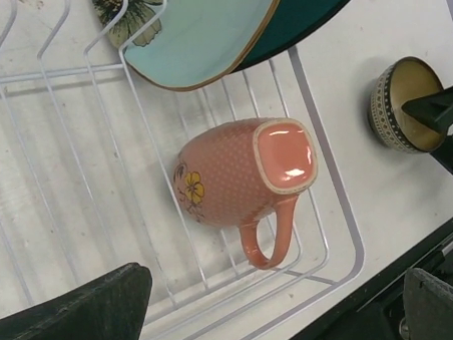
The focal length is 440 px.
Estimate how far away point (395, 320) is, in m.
0.529
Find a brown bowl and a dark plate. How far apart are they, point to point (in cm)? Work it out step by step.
Brown bowl: pixel (408, 80), depth ≈ 50.8 cm
Dark plate: pixel (296, 14), depth ≈ 28.9 cm
Difference in the image plane ≈ 13.9 cm
Depth difference = 50.8 − 28.9 = 21.9 cm
Distance = √(difference in the image plane² + depth difference²) = √(13.9² + 21.9²) = 25.9 cm
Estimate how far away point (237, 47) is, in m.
0.269
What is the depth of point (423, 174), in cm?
59.4
